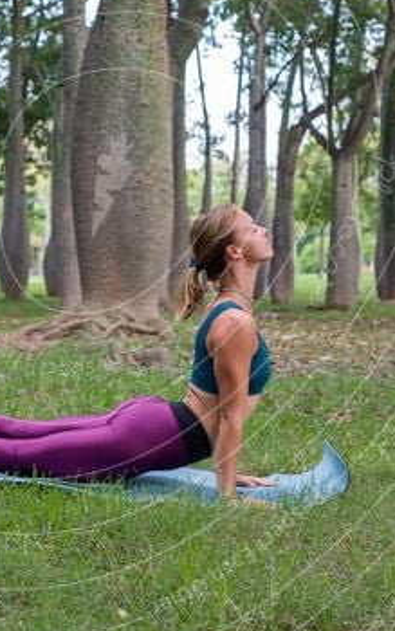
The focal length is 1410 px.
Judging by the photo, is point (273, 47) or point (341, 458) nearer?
point (341, 458)

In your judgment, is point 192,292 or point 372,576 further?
point 192,292

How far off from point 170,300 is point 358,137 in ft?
23.7

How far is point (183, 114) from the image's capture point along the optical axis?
28.8 meters

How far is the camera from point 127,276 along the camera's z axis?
1644 cm

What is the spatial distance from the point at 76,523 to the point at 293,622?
1784 mm

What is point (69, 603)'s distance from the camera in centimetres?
636

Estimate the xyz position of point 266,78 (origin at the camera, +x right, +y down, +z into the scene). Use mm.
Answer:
(1739, -6010, 35509)

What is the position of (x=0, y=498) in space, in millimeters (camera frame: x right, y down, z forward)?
(-1108, 1030, 7938)

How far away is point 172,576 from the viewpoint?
22.0ft

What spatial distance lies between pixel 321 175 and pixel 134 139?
39.1 metres

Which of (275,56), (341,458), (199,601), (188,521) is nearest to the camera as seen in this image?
(199,601)

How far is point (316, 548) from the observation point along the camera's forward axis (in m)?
7.22

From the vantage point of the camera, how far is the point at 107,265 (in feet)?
54.3

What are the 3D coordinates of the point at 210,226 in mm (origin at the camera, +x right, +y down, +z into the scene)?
(71, -504, 7933)

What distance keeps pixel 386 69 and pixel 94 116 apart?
13913mm

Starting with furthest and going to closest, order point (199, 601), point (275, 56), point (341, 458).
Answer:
point (275, 56)
point (341, 458)
point (199, 601)

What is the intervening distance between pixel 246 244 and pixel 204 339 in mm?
589

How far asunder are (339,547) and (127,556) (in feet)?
3.56

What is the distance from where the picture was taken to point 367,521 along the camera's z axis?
7.81m

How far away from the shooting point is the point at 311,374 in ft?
47.0

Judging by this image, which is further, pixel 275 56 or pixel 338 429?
pixel 275 56

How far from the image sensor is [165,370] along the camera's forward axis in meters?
13.9
